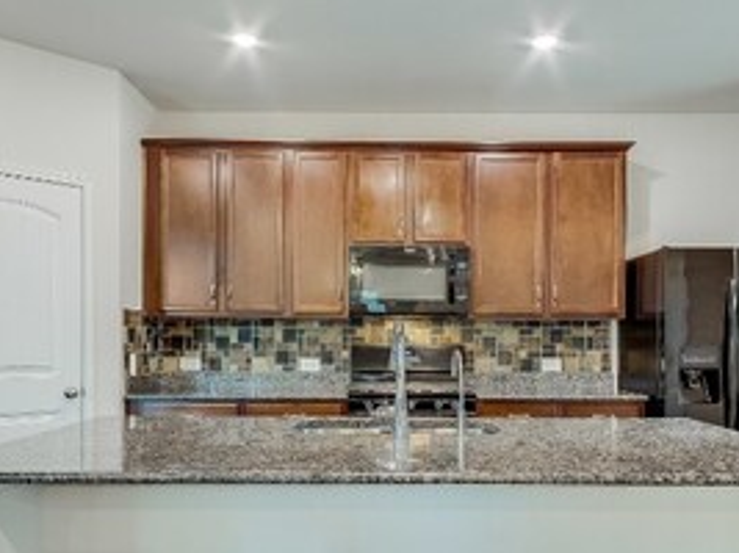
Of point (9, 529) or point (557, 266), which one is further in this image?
point (557, 266)

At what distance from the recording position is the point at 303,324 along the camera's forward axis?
17.2 feet

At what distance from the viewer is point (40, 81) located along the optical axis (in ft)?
14.6

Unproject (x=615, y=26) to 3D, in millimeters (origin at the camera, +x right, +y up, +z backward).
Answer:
(1120, 1116, -3919)

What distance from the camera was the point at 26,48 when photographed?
4399mm

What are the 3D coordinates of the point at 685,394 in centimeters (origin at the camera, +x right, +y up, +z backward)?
(168, -63, -441)

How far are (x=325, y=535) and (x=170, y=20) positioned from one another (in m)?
2.60

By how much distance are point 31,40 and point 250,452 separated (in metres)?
2.96

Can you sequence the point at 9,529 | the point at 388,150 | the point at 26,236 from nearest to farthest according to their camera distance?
the point at 9,529 < the point at 26,236 < the point at 388,150

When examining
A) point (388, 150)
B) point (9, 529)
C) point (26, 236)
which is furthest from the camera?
point (388, 150)

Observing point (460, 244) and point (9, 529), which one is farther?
point (460, 244)

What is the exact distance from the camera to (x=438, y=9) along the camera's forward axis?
3756 mm

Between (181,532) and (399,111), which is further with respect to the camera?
(399,111)

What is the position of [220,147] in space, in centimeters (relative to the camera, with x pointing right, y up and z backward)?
(-87, 73, -507)

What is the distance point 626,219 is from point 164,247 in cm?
282

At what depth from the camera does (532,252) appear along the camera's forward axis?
16.5 ft

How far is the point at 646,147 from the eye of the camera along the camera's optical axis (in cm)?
537

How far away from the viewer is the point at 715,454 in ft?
6.96

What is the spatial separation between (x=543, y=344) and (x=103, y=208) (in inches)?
106

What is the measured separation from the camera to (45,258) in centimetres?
437

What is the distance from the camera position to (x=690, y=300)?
174 inches

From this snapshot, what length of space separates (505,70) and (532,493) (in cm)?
281

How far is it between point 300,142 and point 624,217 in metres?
1.97
